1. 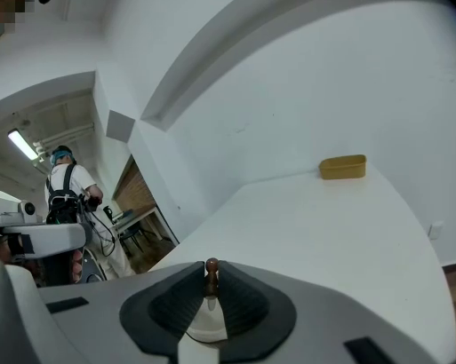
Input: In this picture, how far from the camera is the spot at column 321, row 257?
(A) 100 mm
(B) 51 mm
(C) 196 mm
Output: (C)
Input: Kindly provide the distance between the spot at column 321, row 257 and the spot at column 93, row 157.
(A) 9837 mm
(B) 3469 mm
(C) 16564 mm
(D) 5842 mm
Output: (D)
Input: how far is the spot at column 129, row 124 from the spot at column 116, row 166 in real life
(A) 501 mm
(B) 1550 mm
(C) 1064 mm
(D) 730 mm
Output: (B)
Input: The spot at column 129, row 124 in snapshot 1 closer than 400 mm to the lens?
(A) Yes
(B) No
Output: (B)
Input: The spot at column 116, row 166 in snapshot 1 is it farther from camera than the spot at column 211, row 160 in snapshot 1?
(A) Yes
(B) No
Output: (A)
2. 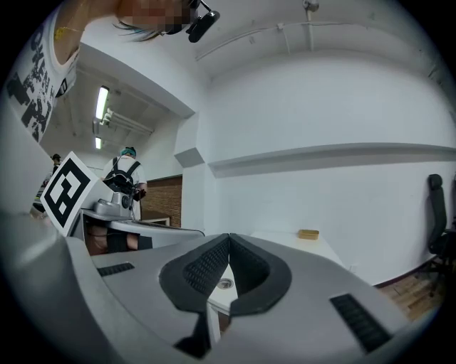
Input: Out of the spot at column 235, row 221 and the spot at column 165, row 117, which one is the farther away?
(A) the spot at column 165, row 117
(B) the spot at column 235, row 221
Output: (A)
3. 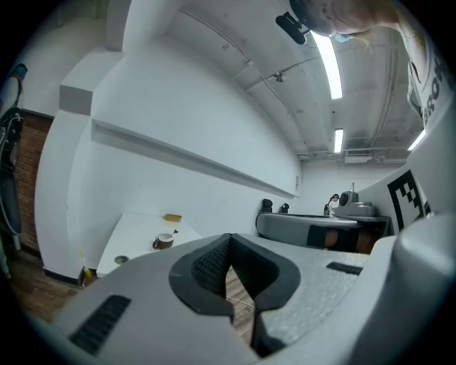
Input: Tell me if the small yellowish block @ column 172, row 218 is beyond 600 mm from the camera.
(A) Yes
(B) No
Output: (A)
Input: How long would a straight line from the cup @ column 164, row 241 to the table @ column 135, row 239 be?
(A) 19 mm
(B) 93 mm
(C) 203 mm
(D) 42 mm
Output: (C)
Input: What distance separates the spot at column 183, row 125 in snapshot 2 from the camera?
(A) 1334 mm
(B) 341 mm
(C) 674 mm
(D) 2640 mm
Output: (A)
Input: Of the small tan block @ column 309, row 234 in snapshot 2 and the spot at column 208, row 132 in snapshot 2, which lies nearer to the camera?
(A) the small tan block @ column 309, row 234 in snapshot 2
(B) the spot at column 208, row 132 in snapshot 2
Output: (A)
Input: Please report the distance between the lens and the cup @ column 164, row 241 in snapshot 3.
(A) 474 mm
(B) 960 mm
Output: (A)
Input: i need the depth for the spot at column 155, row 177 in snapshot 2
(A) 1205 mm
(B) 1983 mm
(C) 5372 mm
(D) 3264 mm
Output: (B)
